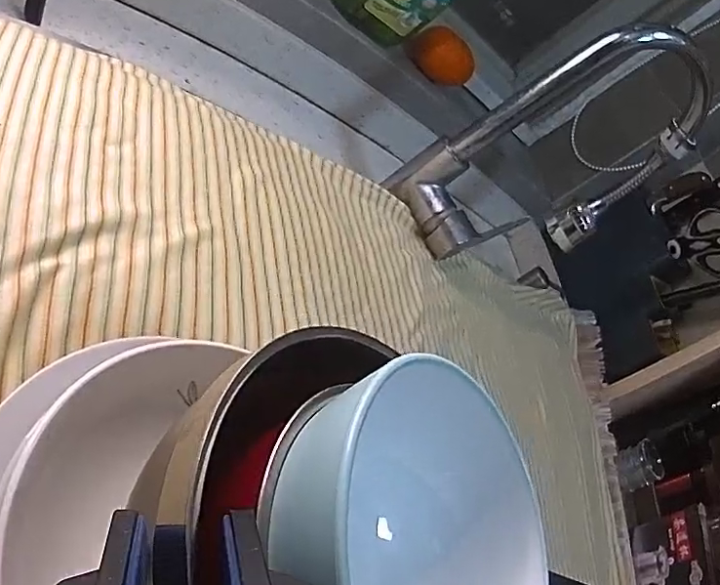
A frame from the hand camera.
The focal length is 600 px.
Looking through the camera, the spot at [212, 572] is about 0.105 meters away.
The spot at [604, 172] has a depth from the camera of 0.772 meters.
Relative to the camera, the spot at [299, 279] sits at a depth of 0.348 meters.
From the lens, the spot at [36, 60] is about 0.283 meters away.
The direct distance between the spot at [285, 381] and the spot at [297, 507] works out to 0.037 meters.
